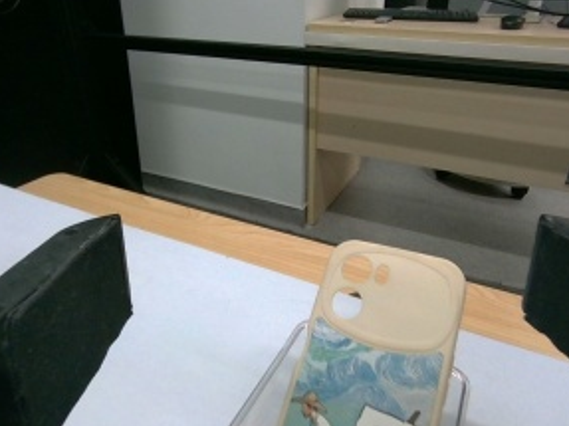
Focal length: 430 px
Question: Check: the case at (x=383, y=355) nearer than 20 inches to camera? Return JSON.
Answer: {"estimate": true}

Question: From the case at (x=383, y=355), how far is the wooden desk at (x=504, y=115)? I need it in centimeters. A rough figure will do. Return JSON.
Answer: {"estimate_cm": 119}

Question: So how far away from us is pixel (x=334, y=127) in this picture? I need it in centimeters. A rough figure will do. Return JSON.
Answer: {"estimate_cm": 150}

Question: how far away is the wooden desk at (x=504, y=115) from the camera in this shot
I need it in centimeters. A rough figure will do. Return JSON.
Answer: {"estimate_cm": 122}

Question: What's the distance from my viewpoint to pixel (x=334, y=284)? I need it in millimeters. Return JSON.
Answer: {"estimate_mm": 260}

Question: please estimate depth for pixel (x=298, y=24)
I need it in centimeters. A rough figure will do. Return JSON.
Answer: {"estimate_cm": 134}

